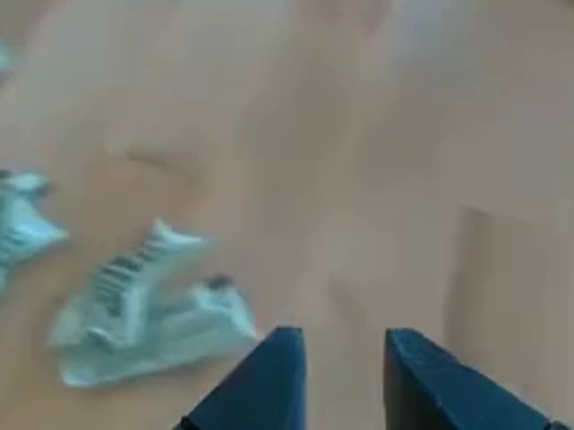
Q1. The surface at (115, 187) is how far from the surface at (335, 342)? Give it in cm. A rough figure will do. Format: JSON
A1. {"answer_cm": 9}

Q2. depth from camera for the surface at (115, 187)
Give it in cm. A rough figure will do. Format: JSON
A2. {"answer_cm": 26}

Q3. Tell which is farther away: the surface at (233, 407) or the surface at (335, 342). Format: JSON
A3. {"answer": "surface at (335, 342)"}

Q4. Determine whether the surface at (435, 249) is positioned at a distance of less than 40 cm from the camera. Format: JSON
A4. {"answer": true}

